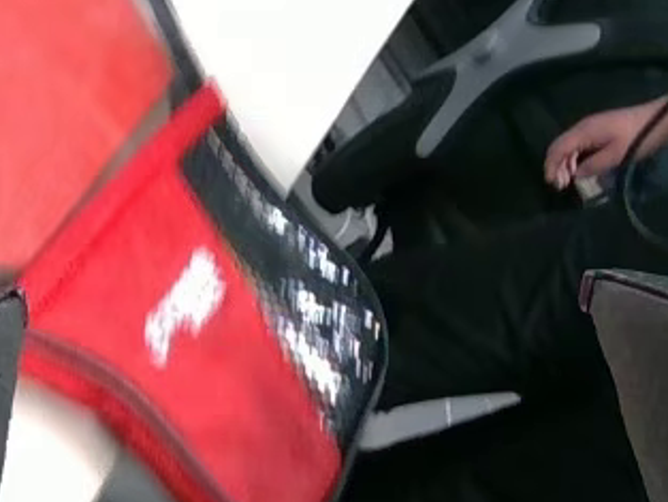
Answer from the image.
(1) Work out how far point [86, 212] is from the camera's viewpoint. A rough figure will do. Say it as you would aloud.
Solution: Twenty-three centimetres.
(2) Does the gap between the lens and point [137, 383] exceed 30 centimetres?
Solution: No.
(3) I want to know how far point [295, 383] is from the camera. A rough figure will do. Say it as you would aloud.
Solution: Twenty-eight centimetres.
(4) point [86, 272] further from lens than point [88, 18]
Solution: No.
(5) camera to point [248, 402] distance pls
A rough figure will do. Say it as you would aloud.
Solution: Twenty-six centimetres.
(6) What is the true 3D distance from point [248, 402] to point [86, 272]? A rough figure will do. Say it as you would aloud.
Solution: Seven centimetres.
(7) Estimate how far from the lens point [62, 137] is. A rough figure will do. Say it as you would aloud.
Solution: Twenty-four centimetres.
